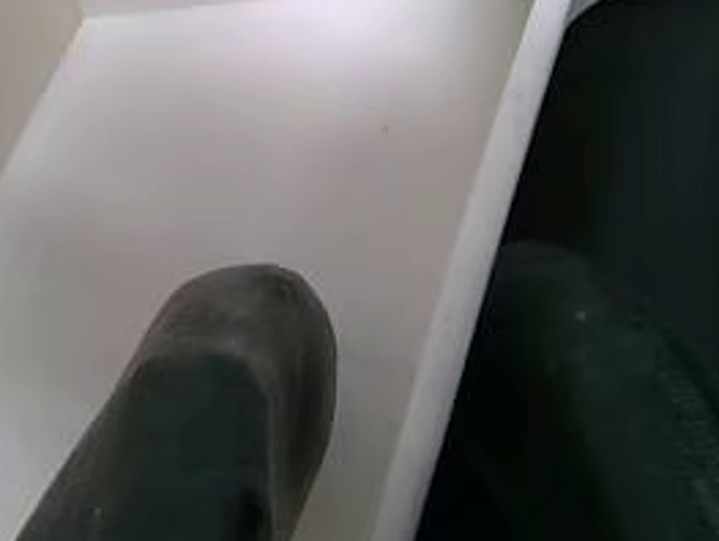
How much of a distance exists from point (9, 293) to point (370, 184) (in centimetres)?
4.7

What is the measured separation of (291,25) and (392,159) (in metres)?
0.026

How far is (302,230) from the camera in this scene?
136mm

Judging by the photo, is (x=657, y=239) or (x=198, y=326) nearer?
(x=198, y=326)

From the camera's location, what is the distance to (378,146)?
0.141 m

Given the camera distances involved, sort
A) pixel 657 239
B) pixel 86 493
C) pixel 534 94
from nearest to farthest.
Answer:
pixel 86 493, pixel 534 94, pixel 657 239

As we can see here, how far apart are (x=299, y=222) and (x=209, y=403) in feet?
0.230

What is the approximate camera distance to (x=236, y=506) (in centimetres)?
6.2

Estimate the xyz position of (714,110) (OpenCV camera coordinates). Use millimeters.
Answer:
(46, -21, 145)

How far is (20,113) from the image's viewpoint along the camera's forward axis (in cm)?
14.7

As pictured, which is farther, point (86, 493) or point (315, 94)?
point (315, 94)

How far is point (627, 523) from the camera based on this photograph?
2.49 inches

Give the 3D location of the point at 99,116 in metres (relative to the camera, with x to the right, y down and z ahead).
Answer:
(-0.036, -0.021, 0.149)

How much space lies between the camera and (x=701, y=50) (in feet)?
0.489

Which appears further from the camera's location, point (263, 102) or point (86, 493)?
point (263, 102)

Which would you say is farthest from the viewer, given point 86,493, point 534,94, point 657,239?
point 657,239

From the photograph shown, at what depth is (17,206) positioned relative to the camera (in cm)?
14.3

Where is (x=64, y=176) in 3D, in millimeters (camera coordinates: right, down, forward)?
(-39, -13, 145)

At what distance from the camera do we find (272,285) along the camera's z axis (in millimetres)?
99

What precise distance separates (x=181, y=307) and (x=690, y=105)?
0.082 meters

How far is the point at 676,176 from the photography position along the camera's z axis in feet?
0.462

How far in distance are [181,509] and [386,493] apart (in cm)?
1.5

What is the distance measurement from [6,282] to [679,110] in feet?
0.291
